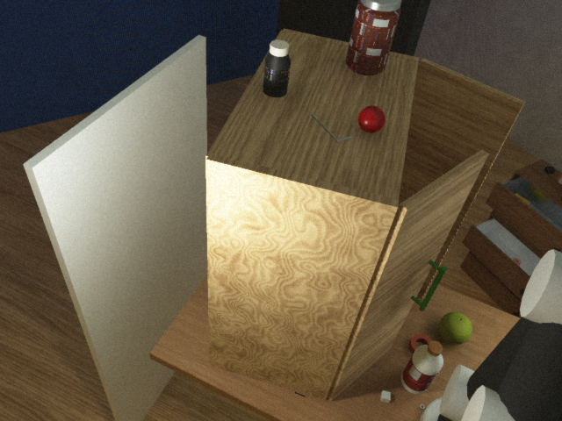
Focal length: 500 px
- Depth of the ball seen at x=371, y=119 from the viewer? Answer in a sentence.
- In camera coordinates, the ball seen at x=371, y=119 has a depth of 77.1 centimeters.
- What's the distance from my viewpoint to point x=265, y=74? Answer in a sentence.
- Point x=265, y=74 lies at roughly 82.8 centimeters from the camera.
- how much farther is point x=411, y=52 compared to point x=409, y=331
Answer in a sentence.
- The depth offset of point x=411, y=52 relative to point x=409, y=331 is 101.9 centimeters.
